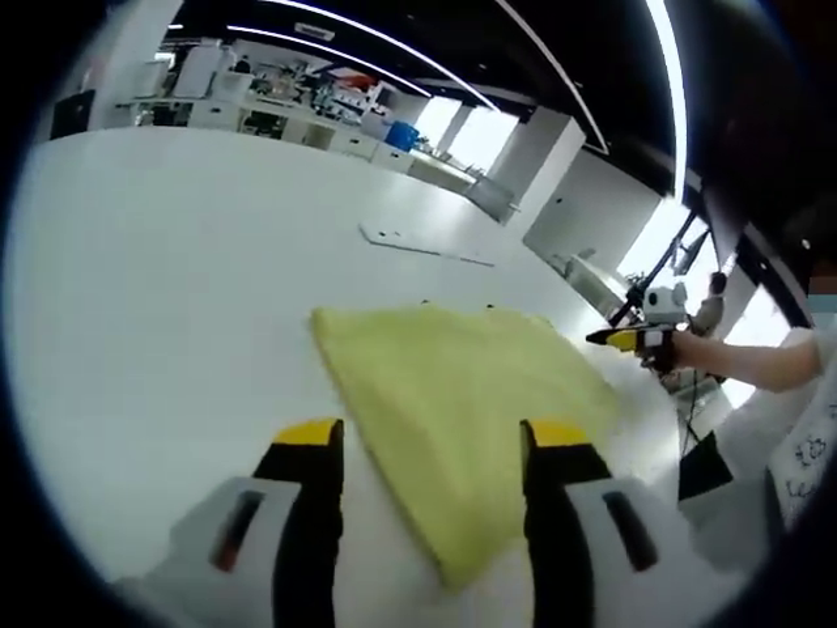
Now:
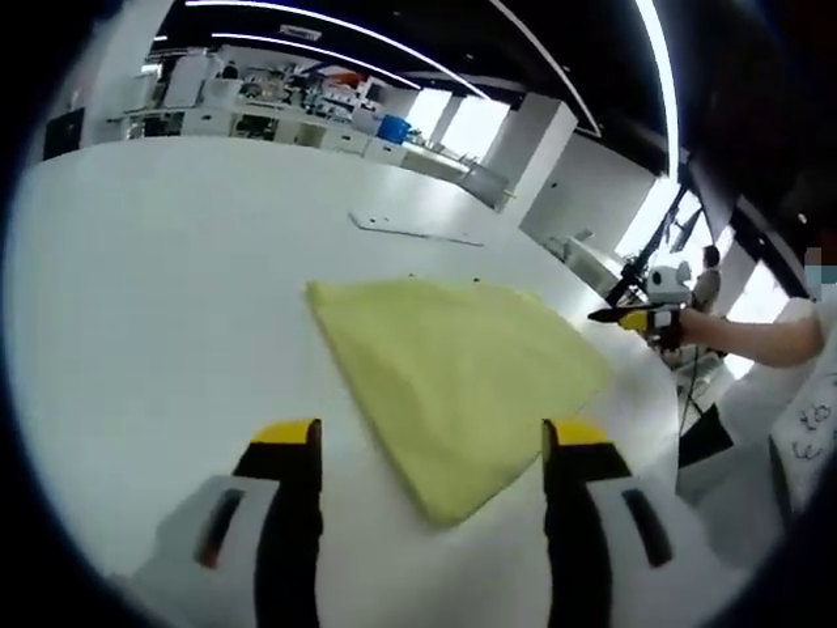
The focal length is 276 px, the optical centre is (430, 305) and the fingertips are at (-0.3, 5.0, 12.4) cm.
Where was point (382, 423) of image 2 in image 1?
[389, 465]
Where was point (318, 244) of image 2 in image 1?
[324, 259]
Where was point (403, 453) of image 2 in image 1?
[411, 499]
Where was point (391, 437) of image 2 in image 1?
[400, 485]
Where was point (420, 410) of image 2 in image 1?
[430, 454]
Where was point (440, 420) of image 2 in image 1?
[449, 461]
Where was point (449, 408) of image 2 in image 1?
[459, 451]
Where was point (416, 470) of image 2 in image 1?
[425, 517]
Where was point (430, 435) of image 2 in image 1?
[441, 482]
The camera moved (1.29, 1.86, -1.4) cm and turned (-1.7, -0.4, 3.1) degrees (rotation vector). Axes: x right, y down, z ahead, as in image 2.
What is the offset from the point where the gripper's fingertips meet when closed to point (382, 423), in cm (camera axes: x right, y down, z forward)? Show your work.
In image 1: (389, 465)
Lens distortion: too large to triangulate
Depth ≈ 15.3 cm
Right of the camera ≈ -2.8 cm
Down from the camera ≈ 7.1 cm
From the fingertips = (right, down, depth) - fingertips = (-2.8, 7.1, 15.3) - (-0.3, 5.0, 12.4) = (-2.5, 2.1, 2.9) cm
Is that point where the fingertips would close? no
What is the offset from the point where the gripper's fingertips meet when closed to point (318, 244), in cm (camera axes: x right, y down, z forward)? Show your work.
In image 1: (324, 259)
Lens distortion: too large to triangulate
Depth ≈ 29.5 cm
Right of the camera ≈ -12.9 cm
Down from the camera ≈ -7.1 cm
From the fingertips = (right, down, depth) - fingertips = (-12.9, -7.1, 29.5) - (-0.3, 5.0, 12.4) = (-12.6, -12.1, 17.1) cm
Is that point where the fingertips would close? no
